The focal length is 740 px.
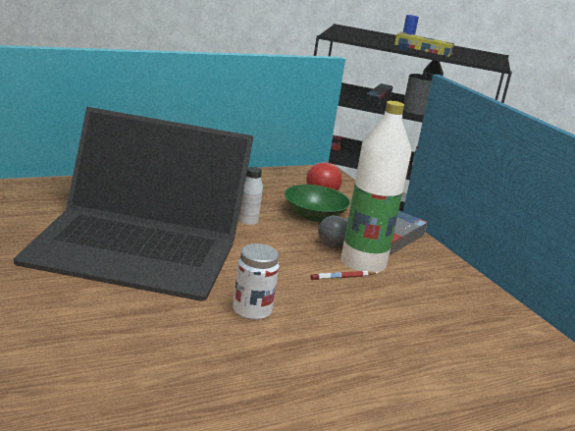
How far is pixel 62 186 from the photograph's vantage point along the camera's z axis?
1.527 meters

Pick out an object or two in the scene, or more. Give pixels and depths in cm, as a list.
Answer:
- ball (333,231): 139.8 cm
- jar (256,281): 112.5 cm
- bottle (377,192): 129.7 cm

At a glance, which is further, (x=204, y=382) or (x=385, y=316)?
(x=385, y=316)

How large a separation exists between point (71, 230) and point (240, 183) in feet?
1.049

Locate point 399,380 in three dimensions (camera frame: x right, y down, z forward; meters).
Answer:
(0.163, 0.239, 1.067)

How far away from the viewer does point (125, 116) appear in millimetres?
1408

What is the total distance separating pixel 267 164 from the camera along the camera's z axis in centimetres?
185.0

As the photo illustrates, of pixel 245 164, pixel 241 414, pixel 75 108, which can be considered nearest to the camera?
pixel 241 414

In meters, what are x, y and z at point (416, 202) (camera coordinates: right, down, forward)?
(0.354, -0.035, 2.019)

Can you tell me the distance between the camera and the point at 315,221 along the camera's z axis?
1.540 m

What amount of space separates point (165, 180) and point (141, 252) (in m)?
0.174

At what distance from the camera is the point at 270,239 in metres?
1.433

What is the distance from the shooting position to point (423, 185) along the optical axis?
198.6cm

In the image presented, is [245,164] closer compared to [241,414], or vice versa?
[241,414]

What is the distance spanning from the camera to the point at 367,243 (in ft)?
4.388

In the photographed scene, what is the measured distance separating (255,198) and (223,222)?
0.107m

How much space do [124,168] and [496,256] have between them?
90.5 centimetres

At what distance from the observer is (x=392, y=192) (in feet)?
4.265
